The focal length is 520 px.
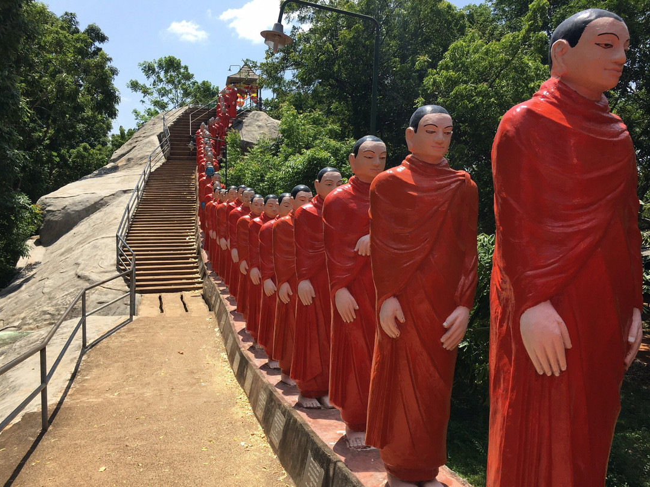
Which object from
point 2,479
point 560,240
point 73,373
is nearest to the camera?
point 560,240

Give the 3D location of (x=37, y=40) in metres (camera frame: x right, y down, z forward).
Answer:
(-11.57, -8.16, 20.95)

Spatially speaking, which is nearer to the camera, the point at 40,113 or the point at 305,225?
the point at 305,225

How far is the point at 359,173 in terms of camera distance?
382 centimetres

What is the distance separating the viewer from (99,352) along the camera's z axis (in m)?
8.40

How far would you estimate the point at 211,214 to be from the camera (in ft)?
44.3

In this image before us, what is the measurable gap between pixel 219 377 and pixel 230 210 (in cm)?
395

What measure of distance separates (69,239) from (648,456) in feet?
56.4

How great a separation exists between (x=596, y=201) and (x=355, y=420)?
7.76ft

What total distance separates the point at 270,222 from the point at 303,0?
160 inches

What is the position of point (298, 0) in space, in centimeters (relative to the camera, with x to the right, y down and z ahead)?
(-40, -368, 791)

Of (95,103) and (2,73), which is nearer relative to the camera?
(2,73)

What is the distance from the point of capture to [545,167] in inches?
80.3

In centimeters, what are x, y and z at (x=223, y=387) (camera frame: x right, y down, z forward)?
(-139, 197, 712)

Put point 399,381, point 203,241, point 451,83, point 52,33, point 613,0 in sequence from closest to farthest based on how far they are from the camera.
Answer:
point 399,381 < point 613,0 < point 451,83 < point 203,241 < point 52,33

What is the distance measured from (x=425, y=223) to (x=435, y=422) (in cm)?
110

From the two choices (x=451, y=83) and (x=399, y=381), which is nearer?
(x=399, y=381)

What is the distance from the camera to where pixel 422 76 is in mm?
20299

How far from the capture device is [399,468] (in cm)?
291

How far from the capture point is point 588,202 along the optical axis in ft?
6.60

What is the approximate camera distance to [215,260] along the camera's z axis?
1294 cm

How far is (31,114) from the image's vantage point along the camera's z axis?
66.9 feet

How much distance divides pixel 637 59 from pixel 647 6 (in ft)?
3.40
